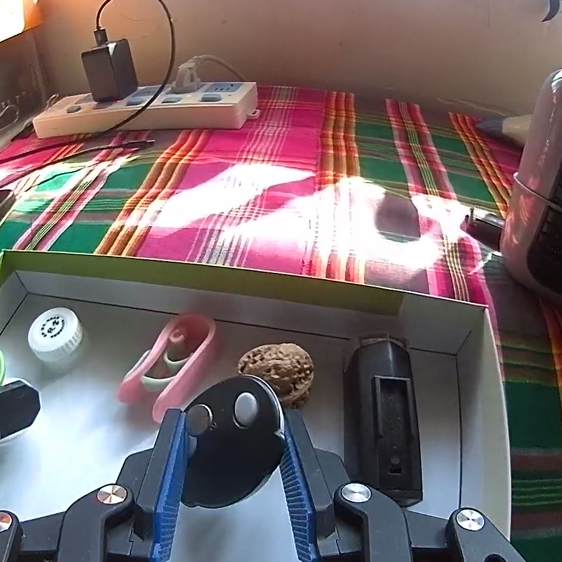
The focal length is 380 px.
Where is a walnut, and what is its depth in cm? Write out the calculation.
Location: (285, 366)
Endpoints: (254, 348), (310, 389)
Apparent span = sqrt((310 - 254)^2 + (389 - 348)^2) = 69 px
True span ≈ 2.6 cm
Depth = focal length * true span / apparent span = 380 * 2.6 / 69 = 14.3 cm
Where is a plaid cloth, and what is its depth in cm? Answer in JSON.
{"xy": [340, 186], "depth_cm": 24.5}
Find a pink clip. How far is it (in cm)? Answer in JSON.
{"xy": [180, 354], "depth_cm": 15.9}
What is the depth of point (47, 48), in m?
0.426
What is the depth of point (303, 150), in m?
0.285
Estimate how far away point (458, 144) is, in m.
0.290
